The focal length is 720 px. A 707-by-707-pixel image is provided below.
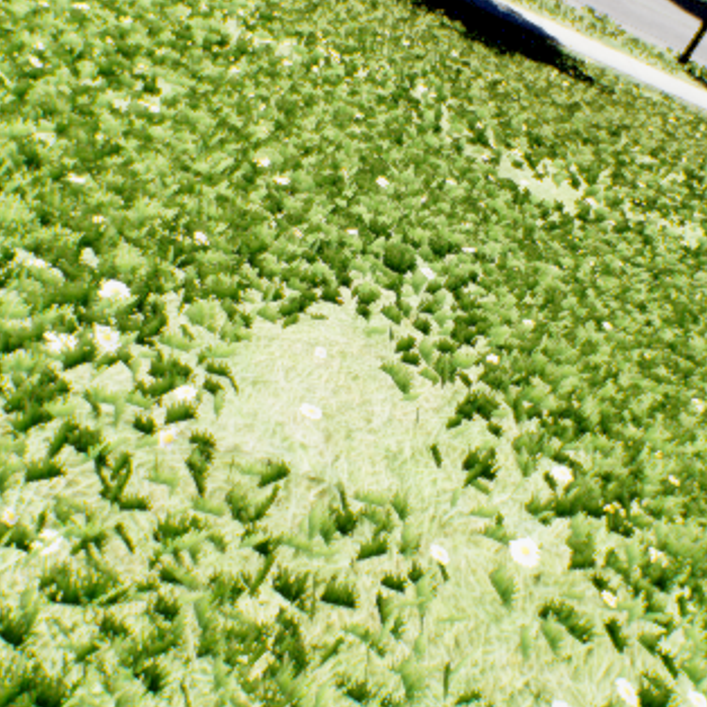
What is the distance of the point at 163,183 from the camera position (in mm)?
3171

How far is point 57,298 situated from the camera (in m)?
2.37

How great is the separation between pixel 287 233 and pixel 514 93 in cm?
496

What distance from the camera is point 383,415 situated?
8.49ft

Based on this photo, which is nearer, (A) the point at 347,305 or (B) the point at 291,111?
(A) the point at 347,305

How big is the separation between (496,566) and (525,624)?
183 millimetres

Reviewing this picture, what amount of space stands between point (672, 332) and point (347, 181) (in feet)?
6.29

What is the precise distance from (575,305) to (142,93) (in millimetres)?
2522

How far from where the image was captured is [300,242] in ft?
10.5

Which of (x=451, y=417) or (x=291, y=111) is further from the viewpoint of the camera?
(x=291, y=111)

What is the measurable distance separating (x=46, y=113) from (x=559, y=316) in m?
2.60

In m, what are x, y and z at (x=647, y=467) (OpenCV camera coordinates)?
(1.13, 0.42, 2.77)

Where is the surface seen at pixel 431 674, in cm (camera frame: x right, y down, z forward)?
(21, 80, 194)

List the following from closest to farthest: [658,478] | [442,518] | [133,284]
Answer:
[442,518] → [133,284] → [658,478]

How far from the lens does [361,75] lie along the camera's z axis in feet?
18.8

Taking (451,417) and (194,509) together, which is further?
(451,417)

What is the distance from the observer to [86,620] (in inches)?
68.7

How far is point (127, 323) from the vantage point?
2392 mm

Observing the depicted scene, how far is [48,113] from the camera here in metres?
3.27

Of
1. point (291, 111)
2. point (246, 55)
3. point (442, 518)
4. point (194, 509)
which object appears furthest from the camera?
point (246, 55)

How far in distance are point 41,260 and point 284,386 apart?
0.93 m

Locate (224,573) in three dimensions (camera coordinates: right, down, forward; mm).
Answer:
(-312, 527, 1887)

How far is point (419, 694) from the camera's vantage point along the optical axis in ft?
6.05
